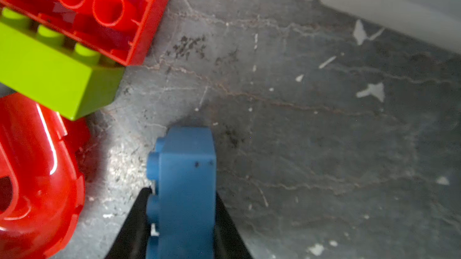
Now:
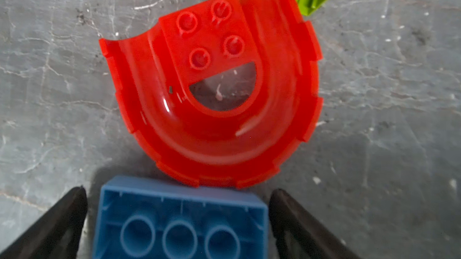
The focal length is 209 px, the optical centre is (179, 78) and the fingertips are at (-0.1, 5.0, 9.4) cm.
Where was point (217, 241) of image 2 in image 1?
out of view
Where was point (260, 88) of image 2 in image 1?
[18, 199]
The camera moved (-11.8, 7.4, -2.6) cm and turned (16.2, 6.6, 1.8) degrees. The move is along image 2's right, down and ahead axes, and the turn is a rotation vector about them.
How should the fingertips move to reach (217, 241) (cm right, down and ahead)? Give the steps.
In image 1: out of view, so can't triangulate
Estimated depth ≈ 7.8 cm
Right of the camera ≈ 1.4 cm
Down from the camera ≈ 5.7 cm
Offset = (right, down, depth) - fingertips = (1.4, 5.7, 7.8) - (-0.1, 5.0, 9.4) = (1.5, 0.7, -1.6) cm
Would the fingertips close on that exact spot? yes
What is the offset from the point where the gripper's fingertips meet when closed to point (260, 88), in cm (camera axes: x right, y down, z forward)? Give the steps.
In image 1: (18, 199)
Lens distortion: small
With the camera's turn undone = (18, 199) rotated by (-16.2, -6.6, -1.8) degrees = (-73, 330)
Shift in x = -73 - 260 = -333 px
Pixels from centre = -73 - 179 = -252 px
Depth = (focal length · move right - pixels from centre · move ahead) / shift = (209 · (-11.8) - (-252) · (-2.6)) / (-333) = (-2466.2 - 655.2) / (-333) = -3121.4 / (-333) = 9.4 cm
Right of the camera = (x - centre x) · depth / focal length = (260 - 179) · 9.4 / 209 = 3.6 cm
Down from the camera = (y - centre y) · depth / focal length = (88 - 78) · 9.4 / 209 = 0.4 cm
Offset = (right, down, depth) - fingertips = (3.6, 0.4, 9.4) - (-0.1, 5.0, 9.4) = (3.7, -4.6, 0.0) cm
Would the fingertips close on that exact spot? no
